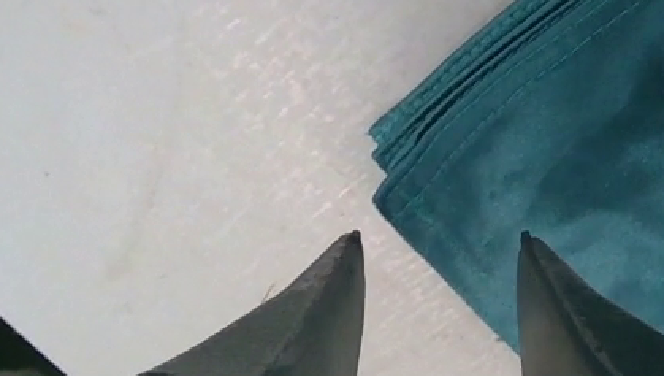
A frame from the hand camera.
The z-distance from the camera to point column 94, row 111 is 0.175m.
Taking point column 324, row 45 as the reference, point column 167, row 241 is farther away by 0.032m.
In the real scene, point column 395, row 359 and point column 168, row 207 are separated by 0.071m, point to point.
From the lens, point column 395, row 359 is about 0.184m away.
A straight line from point column 324, row 45 to point column 412, row 246 would be 0.052m long.
distance from point column 154, row 65 to point column 94, row 111 is roughly 0.021m
Measured from the camera, point column 168, row 207 is 0.181m away.
From the lens, point column 154, row 65 is about 0.166m away.
